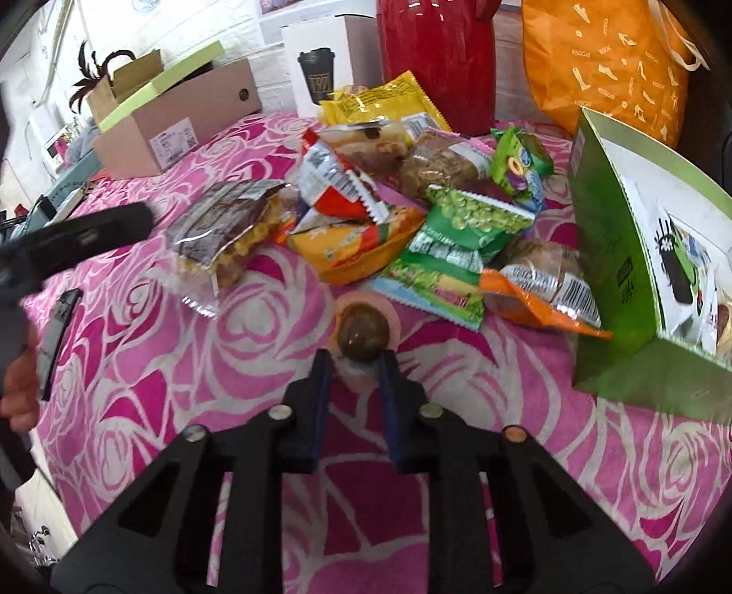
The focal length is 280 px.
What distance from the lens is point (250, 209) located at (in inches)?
6.30

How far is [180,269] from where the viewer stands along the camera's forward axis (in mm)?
155

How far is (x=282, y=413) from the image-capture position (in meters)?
0.075

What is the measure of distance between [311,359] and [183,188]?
0.919 feet

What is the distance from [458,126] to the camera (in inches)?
9.73

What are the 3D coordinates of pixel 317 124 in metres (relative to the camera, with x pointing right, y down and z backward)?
(-0.044, -0.197, -0.298)

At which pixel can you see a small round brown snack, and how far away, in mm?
(364, 331), 117 mm

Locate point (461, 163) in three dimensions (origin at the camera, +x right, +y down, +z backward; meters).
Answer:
(0.063, -0.072, -0.145)

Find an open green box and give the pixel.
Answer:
(613, 274)

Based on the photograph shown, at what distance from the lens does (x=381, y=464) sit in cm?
9.8

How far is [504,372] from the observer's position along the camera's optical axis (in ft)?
0.366

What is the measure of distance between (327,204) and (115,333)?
196mm

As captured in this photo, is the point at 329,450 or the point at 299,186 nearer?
the point at 329,450

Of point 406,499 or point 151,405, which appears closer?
point 406,499

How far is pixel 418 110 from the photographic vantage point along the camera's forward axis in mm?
202

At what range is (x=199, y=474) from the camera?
5.1cm

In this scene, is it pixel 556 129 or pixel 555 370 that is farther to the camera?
pixel 556 129

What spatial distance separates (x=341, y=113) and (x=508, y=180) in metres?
0.148

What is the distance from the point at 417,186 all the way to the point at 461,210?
43mm
